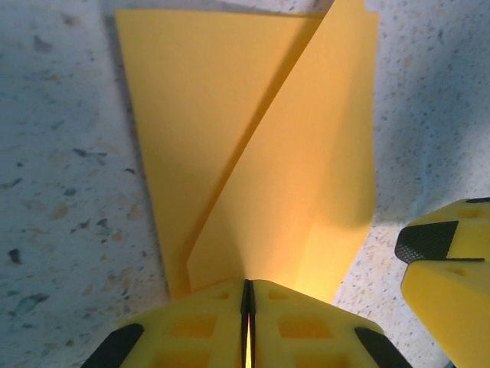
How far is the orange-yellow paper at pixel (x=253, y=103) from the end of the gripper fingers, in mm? 58 millimeters
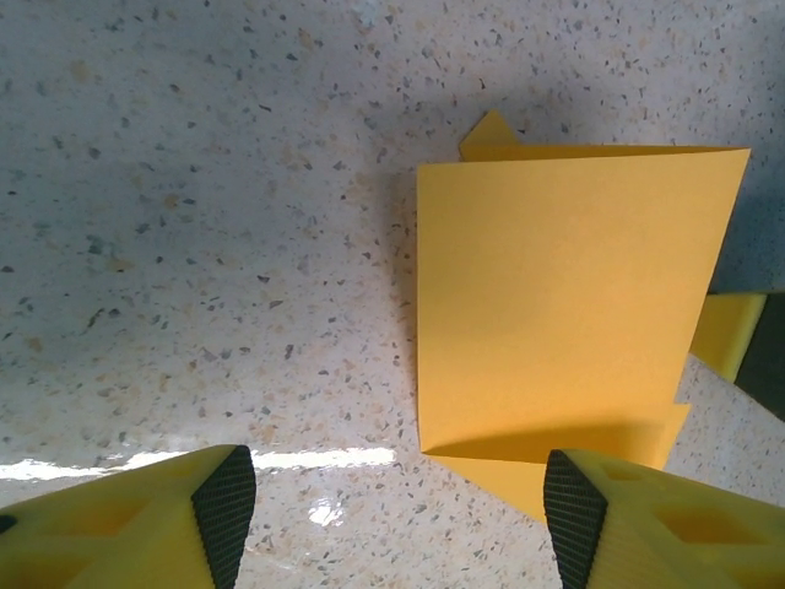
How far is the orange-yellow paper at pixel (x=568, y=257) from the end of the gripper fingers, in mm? 79 millimeters
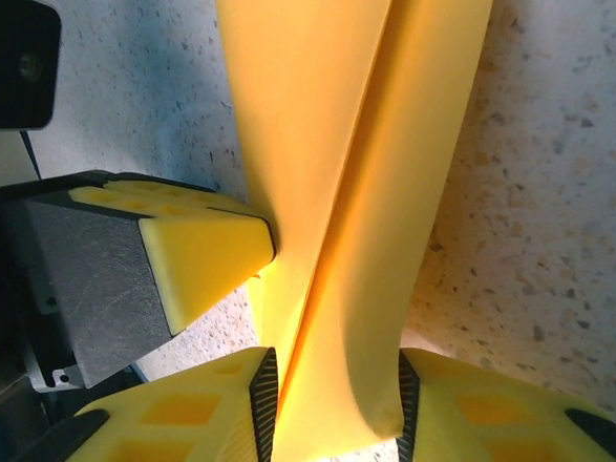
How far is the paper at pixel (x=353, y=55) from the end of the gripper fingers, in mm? 70 millimeters
